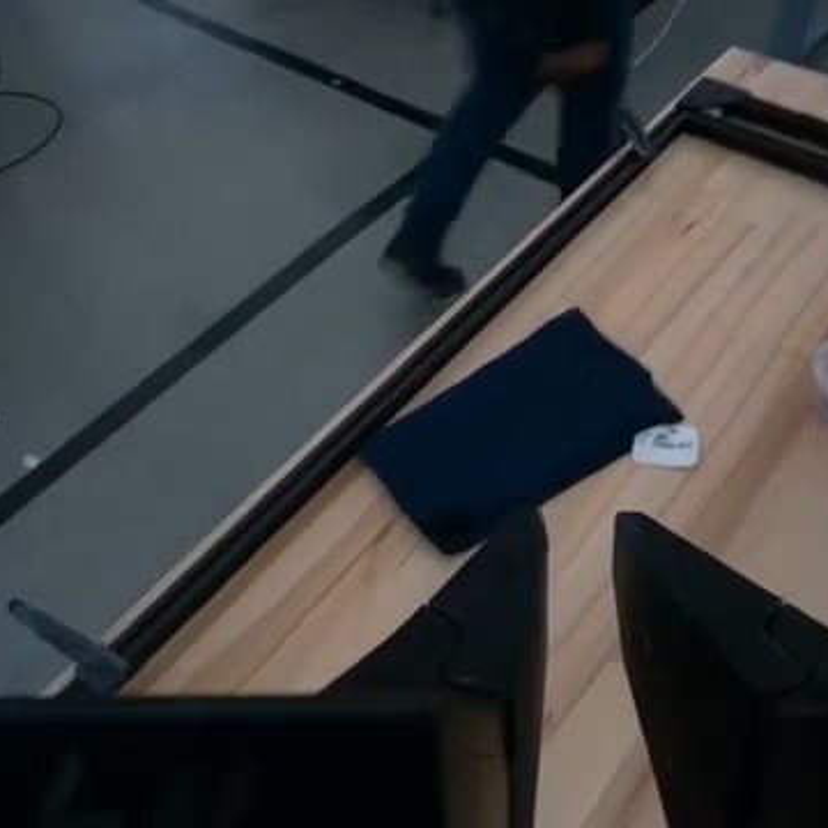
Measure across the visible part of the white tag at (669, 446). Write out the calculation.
True size ≈ 5.1 cm
Edge pixels: (633, 446), (698, 446)
Size in the image = 698 − 633 = 65 px
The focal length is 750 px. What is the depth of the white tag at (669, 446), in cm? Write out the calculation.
Distance = focal length × true size / size in the image = 750 × 5.1 / 65 = 58.8 cm
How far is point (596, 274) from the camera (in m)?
0.71
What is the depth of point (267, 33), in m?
2.74
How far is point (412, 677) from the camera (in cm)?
6.1
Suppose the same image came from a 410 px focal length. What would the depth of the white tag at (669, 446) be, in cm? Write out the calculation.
Distance = focal length × true size / size in the image = 410 × 5.1 / 65 = 32.2 cm
